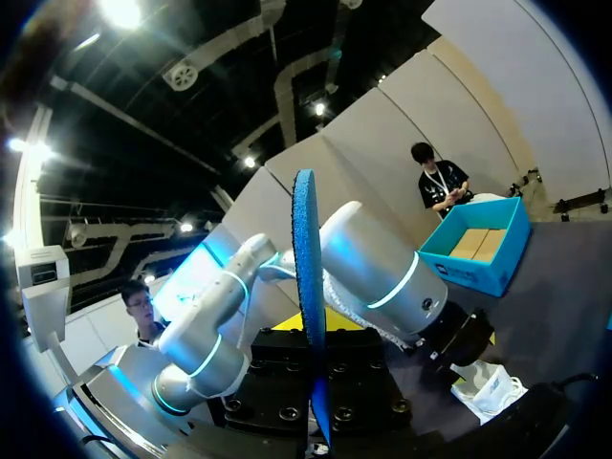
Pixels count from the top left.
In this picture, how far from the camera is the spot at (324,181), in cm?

Approximately 177.2 cm.

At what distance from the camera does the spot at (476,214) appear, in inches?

I'd say 25.4 in.

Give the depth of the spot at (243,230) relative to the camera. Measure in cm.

Depth: 190.2 cm.

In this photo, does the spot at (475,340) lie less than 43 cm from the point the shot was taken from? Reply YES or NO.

YES

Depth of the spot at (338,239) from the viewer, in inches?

Roughly 8.8 in from the viewpoint.

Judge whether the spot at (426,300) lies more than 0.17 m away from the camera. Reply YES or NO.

YES

